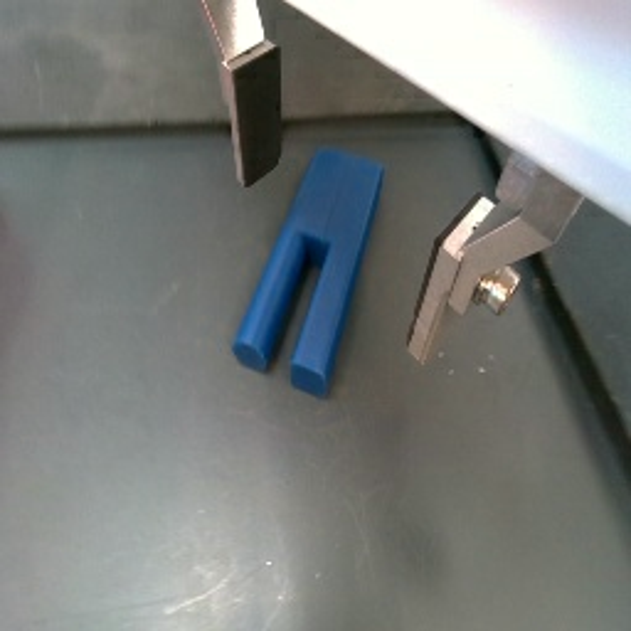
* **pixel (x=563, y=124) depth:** 61 mm.
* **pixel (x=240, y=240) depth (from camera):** 194 mm.
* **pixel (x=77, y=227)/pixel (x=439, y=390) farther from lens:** Pixel (x=77, y=227).
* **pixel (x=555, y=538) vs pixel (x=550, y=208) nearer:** Pixel (x=550, y=208).
